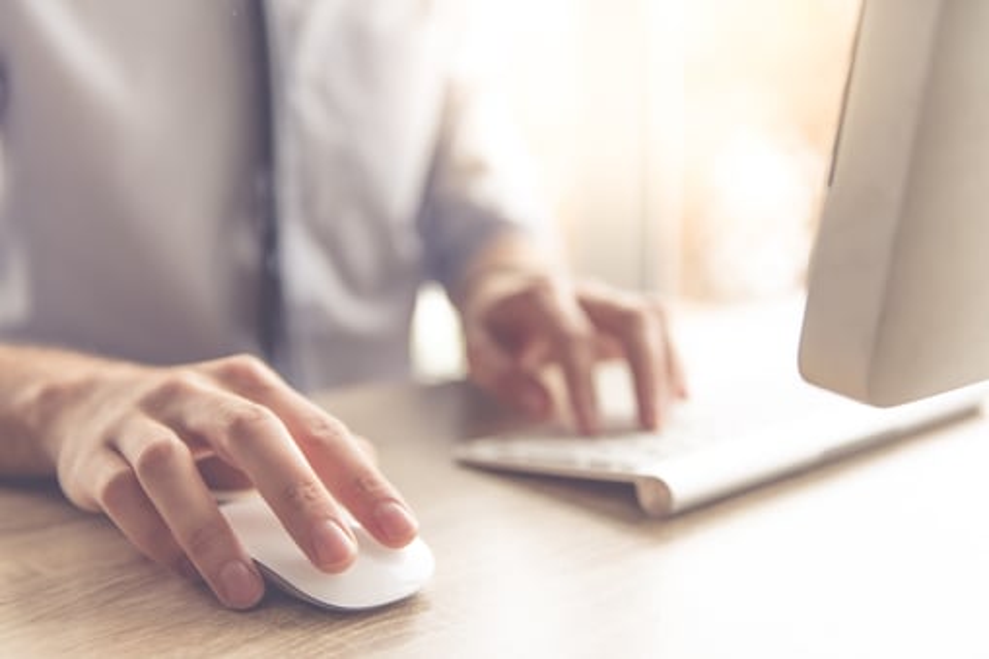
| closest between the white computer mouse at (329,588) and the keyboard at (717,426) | the white computer mouse |
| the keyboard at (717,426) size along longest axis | 0.263 m |
